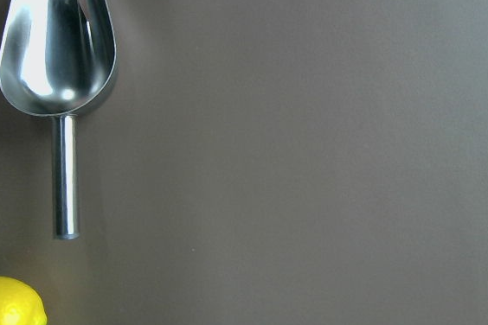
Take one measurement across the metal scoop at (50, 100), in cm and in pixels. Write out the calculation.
Physical span ≈ 7.5 cm
Opposite edges: (7, 100), (103, 100)
Span in pixels = 103 - 7 = 96 px
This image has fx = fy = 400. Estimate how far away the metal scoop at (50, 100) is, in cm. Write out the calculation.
Distance = focal length * physical span / span in pixels = 400 * 7.5 / 96 = 31.2 cm
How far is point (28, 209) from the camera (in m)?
0.358
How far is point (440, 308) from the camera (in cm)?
34.6
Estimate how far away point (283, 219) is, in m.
0.352
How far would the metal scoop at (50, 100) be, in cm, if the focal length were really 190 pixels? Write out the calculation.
Distance = focal length * physical span / span in pixels = 190 * 7.5 / 96 = 14.8 cm
